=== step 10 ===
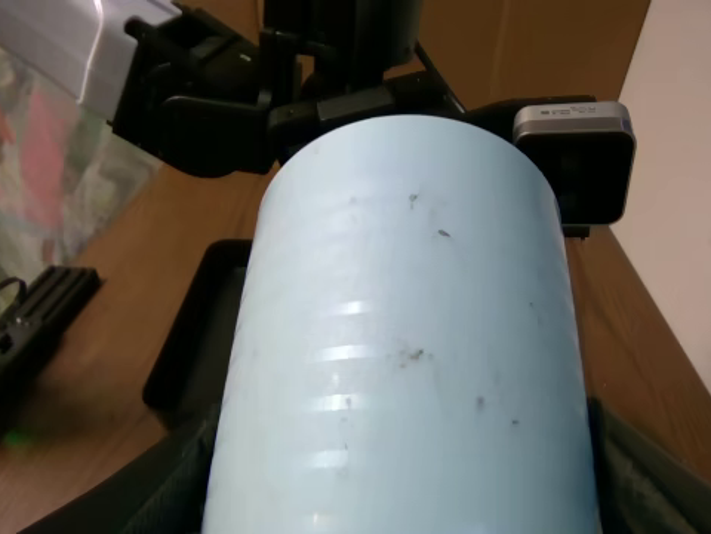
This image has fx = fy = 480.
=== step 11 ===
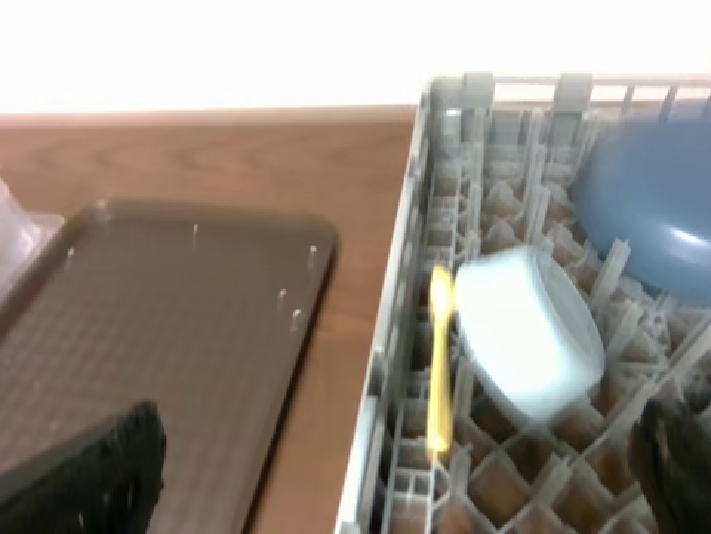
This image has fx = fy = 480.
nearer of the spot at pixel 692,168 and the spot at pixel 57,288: The spot at pixel 692,168.
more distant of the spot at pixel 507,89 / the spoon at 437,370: The spot at pixel 507,89.
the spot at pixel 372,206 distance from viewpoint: 52 cm.
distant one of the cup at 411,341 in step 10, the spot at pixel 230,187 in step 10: The spot at pixel 230,187 in step 10.
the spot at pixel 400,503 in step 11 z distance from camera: 32 cm.
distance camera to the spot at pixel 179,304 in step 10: 62 cm.
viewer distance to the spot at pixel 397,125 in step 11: 60 cm.
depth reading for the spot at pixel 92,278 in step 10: 65 cm.
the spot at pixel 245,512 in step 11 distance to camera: 34 cm.
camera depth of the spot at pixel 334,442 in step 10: 7 cm.
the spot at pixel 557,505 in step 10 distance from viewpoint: 7 cm.
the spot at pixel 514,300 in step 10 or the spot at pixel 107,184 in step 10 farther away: The spot at pixel 107,184 in step 10.
